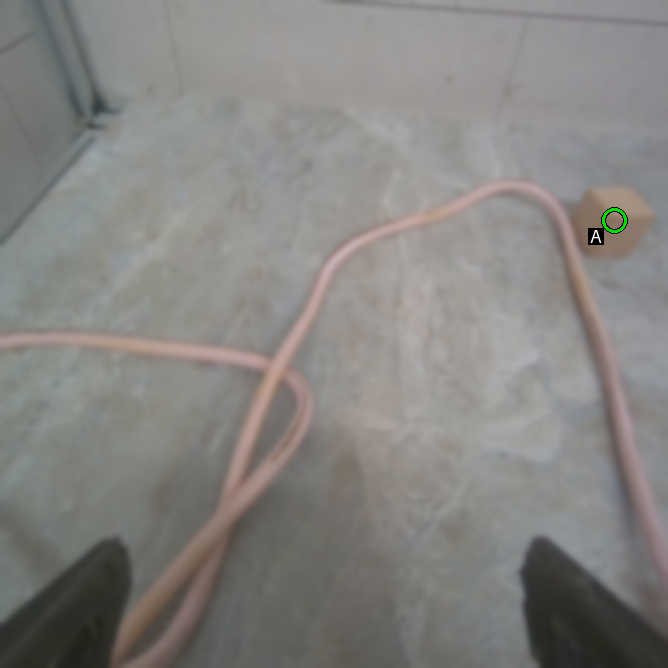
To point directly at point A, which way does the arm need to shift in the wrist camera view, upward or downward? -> Up.
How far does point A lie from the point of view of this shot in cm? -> 24.1 cm.
